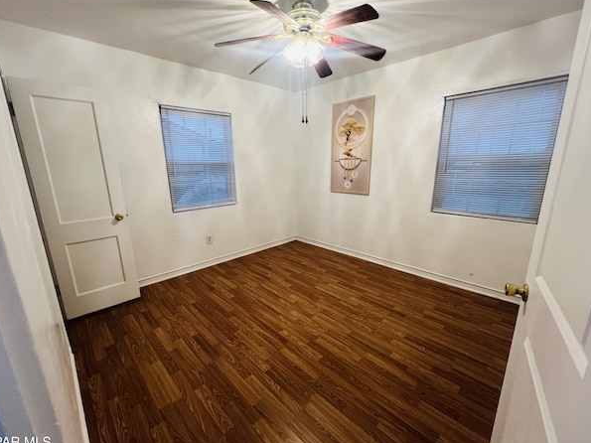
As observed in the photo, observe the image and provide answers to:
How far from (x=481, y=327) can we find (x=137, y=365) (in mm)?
2739

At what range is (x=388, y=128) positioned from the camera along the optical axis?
3.02 metres

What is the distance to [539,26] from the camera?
204 centimetres

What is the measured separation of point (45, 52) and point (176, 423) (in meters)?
3.00

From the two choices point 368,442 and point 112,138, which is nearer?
point 368,442

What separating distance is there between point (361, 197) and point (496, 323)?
6.45 feet

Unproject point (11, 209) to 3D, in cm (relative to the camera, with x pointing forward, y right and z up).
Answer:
(45, -54, 2)

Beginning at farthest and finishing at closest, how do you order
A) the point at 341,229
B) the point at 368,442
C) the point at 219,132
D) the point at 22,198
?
1. the point at 341,229
2. the point at 219,132
3. the point at 368,442
4. the point at 22,198

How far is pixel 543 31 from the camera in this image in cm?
203

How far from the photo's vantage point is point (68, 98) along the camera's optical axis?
6.54ft

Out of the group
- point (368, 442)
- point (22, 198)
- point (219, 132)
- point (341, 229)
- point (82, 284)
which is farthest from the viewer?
point (341, 229)

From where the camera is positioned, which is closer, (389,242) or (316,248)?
(389,242)

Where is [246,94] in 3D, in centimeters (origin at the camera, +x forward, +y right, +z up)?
(336, -67, 173)

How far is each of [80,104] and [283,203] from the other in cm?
274

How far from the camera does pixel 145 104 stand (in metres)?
2.59

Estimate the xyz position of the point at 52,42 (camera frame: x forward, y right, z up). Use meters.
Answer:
(2.06, -2.06, 1.51)

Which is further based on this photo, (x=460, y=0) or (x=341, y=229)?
(x=341, y=229)

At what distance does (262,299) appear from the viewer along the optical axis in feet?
8.37

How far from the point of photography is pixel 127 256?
2.46 meters

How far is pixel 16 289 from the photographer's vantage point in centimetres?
33

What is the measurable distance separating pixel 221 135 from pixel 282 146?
104 cm

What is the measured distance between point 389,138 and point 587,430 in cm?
301

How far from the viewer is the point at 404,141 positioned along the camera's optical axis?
9.55 feet
